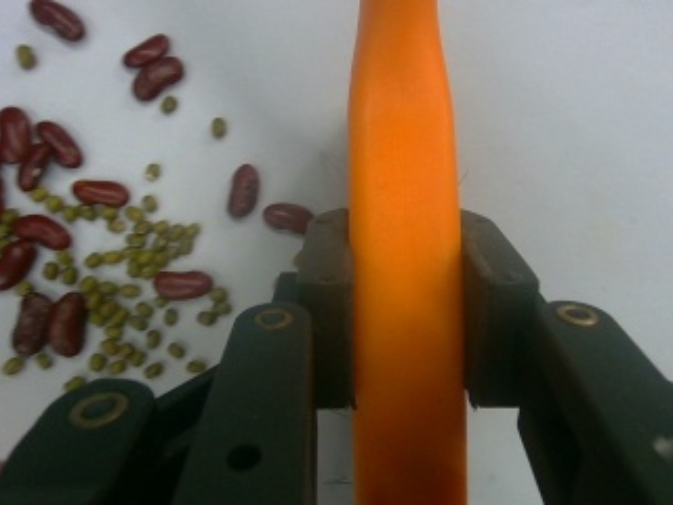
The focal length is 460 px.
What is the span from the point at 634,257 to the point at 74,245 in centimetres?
19.6

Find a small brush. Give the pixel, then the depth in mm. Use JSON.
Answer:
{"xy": [406, 158], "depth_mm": 78}

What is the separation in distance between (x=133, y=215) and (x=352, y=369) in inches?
3.68

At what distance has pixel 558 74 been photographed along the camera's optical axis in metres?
0.175

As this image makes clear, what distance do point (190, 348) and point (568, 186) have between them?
14.7 centimetres

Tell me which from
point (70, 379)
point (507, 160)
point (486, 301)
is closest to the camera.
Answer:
point (486, 301)

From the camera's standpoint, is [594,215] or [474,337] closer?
[474,337]

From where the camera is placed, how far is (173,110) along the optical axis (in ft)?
0.483

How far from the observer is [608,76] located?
0.180m

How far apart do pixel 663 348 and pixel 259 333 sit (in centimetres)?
17.2

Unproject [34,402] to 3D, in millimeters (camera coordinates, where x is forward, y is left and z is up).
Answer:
(132, 84, -42)

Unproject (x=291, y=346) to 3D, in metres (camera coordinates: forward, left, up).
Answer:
(0.066, 0.006, -0.013)

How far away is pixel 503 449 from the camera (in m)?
0.154

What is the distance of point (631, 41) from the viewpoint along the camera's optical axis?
0.184 m

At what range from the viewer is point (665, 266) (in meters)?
0.174

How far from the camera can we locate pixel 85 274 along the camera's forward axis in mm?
137

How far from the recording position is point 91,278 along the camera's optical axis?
0.136 metres

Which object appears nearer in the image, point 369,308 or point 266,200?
point 369,308
